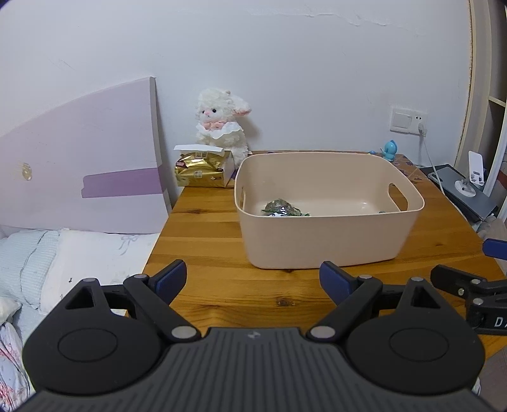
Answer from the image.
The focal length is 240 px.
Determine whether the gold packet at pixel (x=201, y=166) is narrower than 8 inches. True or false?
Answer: True
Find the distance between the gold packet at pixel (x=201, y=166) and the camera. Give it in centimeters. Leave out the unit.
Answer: 57.5
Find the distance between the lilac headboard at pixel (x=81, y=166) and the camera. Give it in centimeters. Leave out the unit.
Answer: 70.1
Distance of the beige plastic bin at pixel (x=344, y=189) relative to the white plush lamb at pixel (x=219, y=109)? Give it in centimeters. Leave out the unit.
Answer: 38.1
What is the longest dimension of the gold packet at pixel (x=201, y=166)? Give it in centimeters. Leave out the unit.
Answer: 15.4
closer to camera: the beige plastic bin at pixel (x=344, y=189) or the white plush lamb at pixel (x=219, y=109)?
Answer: beige plastic bin
